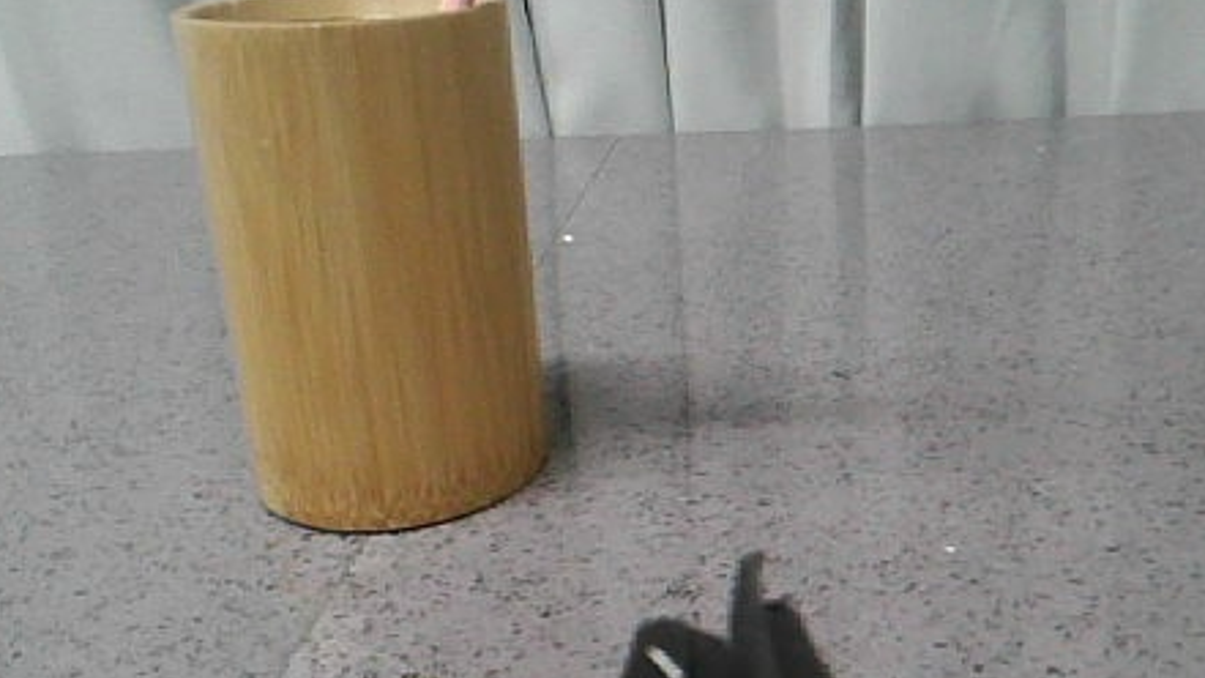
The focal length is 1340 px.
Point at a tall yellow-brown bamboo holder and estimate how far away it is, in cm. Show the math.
Location: (370, 258)
Edges: (223, 272), (524, 239)
Size in pixels = sqrt((524 - 223)^2 + (272 - 239)^2) = 303 px
Physical size: about 7.5 cm
Depth = focal length * physical size / size in pixels = 1340 * 7.5 / 303 = 33.2 cm
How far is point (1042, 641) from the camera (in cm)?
29.0
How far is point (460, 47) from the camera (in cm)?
31.6
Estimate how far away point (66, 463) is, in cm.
40.5
